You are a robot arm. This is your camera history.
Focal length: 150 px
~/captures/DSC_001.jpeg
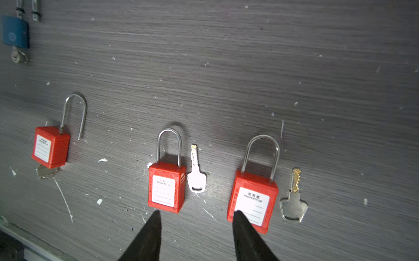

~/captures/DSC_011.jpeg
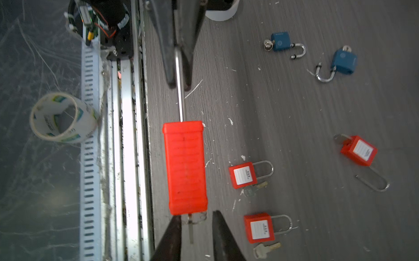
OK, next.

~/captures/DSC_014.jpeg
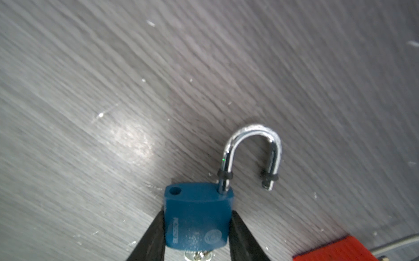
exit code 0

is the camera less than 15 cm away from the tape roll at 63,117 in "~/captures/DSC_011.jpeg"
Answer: No
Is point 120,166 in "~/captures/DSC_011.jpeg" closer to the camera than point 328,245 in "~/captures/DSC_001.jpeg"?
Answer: No
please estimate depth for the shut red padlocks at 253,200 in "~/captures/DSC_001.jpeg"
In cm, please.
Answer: ~14 cm
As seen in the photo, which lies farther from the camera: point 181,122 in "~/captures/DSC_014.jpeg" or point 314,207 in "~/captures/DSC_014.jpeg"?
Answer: Point 314,207 in "~/captures/DSC_014.jpeg"
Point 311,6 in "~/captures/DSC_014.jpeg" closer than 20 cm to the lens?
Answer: Yes
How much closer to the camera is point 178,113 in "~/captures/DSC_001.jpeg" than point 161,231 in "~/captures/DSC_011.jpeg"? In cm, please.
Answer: 11 cm
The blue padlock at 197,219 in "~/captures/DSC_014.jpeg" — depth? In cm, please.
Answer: ~8 cm
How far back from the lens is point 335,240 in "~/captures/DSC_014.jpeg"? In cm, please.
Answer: ~11 cm
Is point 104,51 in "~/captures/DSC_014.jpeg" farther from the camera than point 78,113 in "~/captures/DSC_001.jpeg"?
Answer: No
